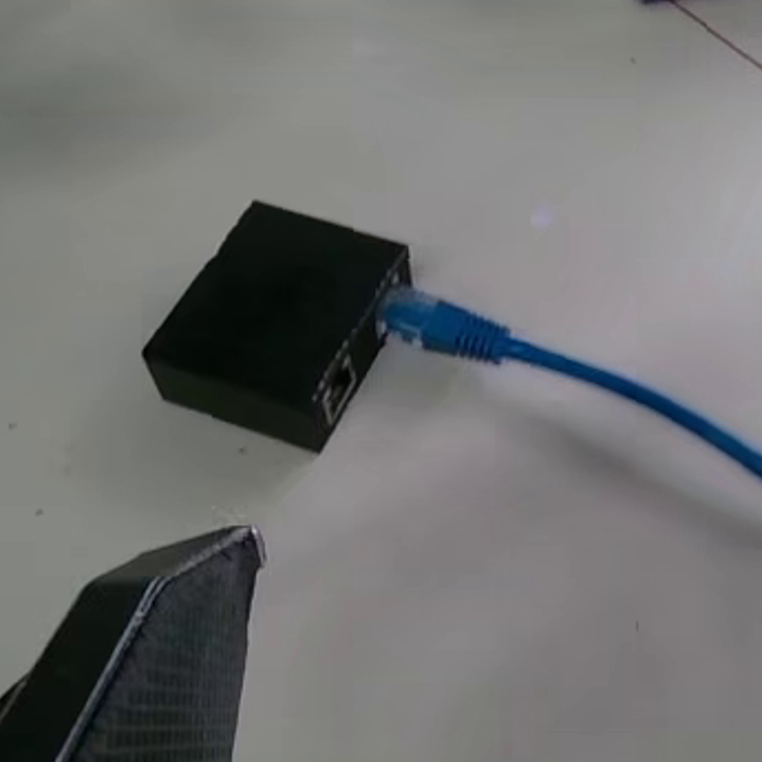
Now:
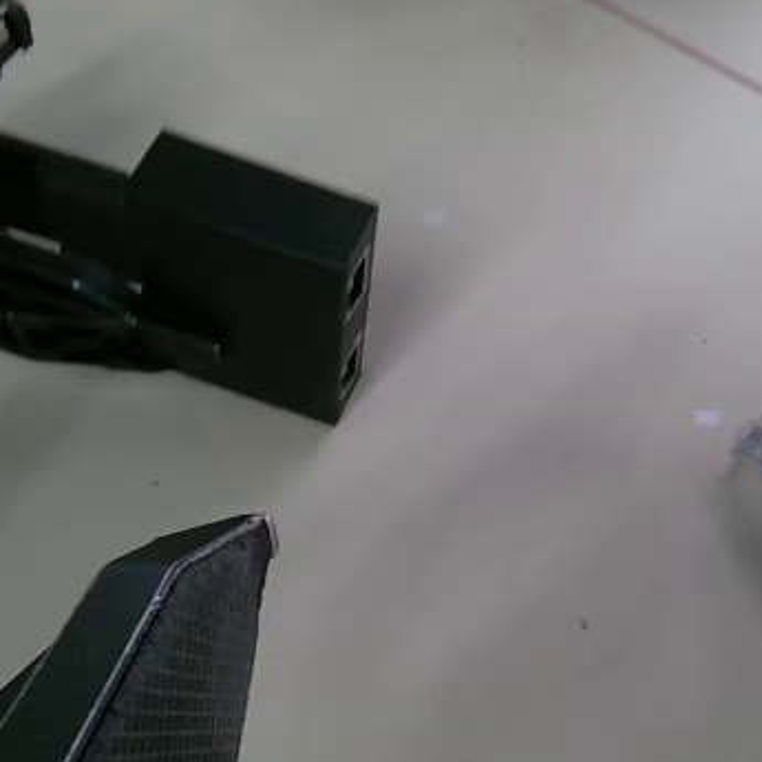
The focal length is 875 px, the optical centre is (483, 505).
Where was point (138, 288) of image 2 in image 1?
moved
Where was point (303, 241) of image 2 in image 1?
moved
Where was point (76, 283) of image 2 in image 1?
moved
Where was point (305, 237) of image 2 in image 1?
moved
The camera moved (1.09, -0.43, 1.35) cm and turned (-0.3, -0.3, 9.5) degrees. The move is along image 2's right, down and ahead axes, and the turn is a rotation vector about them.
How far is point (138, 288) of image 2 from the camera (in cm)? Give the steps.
Same point in image 1: it moved, so can't triangulate
Depth ≈ 18.2 cm
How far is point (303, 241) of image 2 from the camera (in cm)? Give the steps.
Same point in image 1: it moved, so can't triangulate
Depth ≈ 16.4 cm
